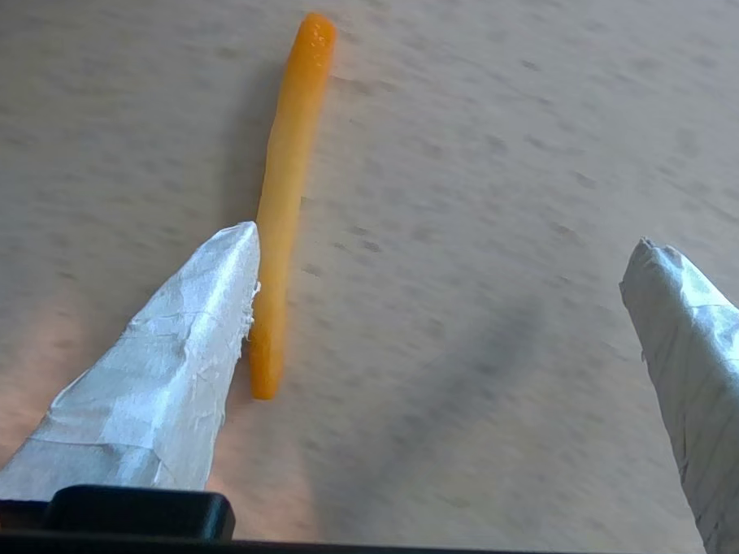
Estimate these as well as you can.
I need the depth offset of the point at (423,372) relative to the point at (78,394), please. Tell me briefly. by 7.0 cm
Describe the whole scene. A slender orange stick, possibly a piece of carrot, lies on a pale speckled surface. Two gripper fingers wrapped in whitish tape reach in from the left and right, with the left one overlapping or right beside the stick. Soft shadows fall across the surface, and a dark part shows along the bottom edge.
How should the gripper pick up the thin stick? Close the fingers gently across its narrow width near the middle so that it isn't crushed or snapped.
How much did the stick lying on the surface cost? Can't tell from the photo.
